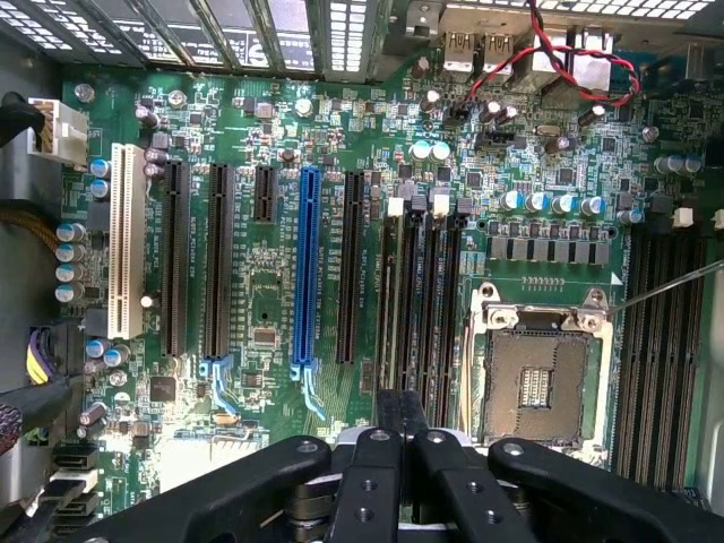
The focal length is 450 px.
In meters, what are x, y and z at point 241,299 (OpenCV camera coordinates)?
(-0.057, 0.011, 0.212)

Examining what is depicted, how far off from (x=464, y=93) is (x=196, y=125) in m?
0.127

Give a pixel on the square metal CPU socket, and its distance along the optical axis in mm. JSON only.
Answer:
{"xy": [542, 373], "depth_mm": 222}

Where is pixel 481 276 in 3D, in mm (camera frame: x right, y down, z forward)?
(59, 0, 218)

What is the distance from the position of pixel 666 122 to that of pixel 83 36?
268mm

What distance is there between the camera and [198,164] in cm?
20.6

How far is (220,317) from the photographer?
0.203m

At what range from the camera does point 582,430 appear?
22.5 centimetres

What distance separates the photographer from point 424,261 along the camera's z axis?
8.43 inches

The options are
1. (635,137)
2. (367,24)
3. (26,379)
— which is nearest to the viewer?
(367,24)

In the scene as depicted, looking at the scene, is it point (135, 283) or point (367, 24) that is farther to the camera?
point (135, 283)

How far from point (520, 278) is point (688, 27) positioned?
12.4 centimetres

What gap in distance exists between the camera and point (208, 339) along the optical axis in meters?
0.203

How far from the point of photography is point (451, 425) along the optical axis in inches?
8.64

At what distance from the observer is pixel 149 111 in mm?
197

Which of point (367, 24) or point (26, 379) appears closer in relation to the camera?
point (367, 24)

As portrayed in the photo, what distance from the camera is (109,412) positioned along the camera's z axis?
0.211 m

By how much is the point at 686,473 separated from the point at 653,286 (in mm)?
101
